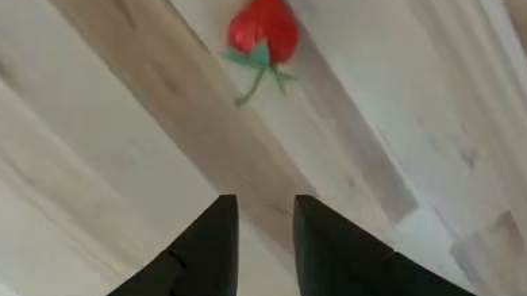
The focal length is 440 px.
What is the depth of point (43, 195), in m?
0.237
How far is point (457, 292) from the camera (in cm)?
6.1
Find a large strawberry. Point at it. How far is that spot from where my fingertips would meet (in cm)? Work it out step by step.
Where the fingertips would meet: pixel (273, 218), depth ≈ 11.0 cm
Large strawberry: pixel (264, 29), depth ≈ 19.6 cm
Ahead = object depth − fingertip depth = 19.6 − 11.0 = 8.6 cm
Right of the fingertips ≈ 0.4 cm
Down from the fingertips ≈ -7.0 cm
Distance = √(ahead² + right² + down²) = √(8.6² + 0.4² + (-7.0)²) = 11.1 cm
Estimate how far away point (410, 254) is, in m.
0.272
